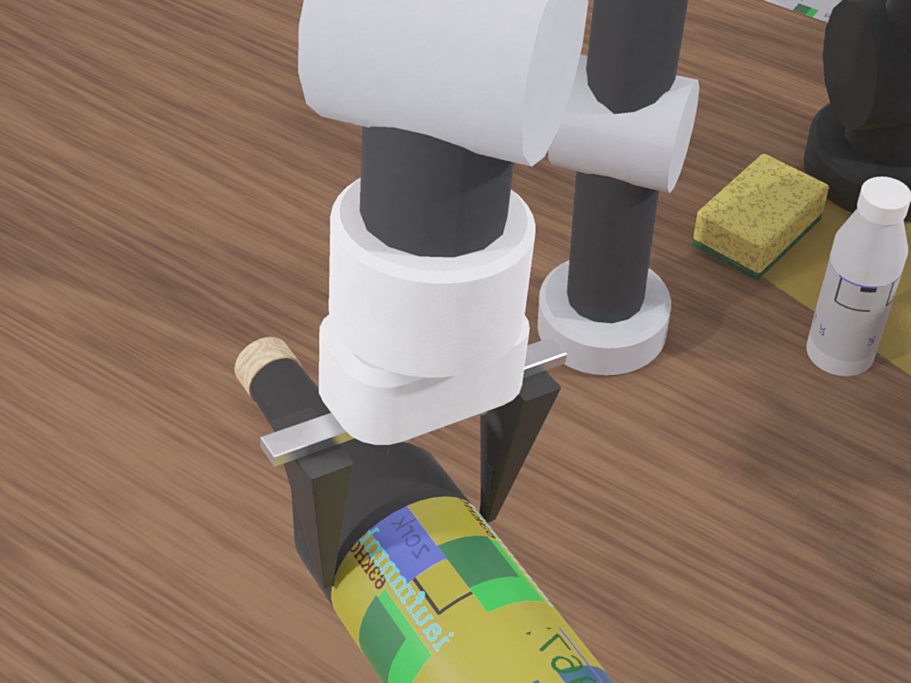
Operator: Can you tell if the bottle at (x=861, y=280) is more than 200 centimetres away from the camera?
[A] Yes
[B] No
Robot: [B]
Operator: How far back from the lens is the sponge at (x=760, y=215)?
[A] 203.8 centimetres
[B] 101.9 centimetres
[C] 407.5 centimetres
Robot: [B]
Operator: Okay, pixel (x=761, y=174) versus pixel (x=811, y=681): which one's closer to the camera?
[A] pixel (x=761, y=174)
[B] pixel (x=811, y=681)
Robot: [B]
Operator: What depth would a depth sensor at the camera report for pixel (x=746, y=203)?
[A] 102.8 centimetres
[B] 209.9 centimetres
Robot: [A]
